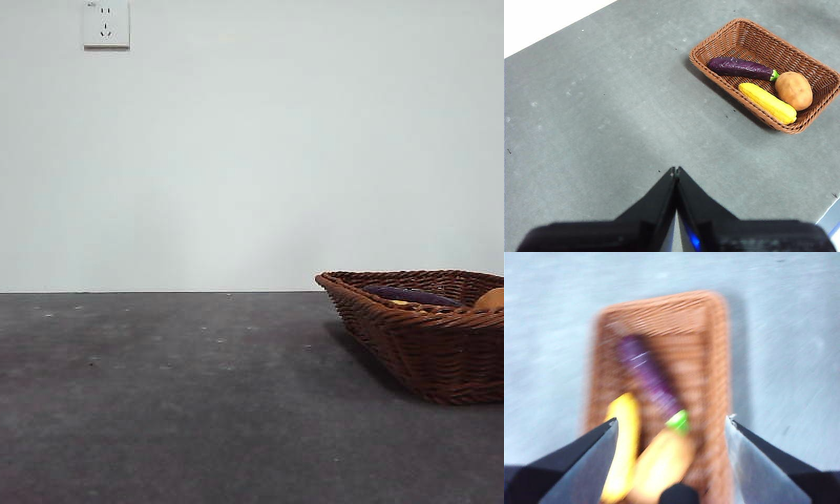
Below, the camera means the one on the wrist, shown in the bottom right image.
Can you confirm the jaws are lined up with the basket at 661,357 to within 1.7 cm?
A. Yes B. No
B
Quick one: depth of the basket at 661,357?
A. 58.5 cm B. 22.6 cm C. 36.3 cm
C
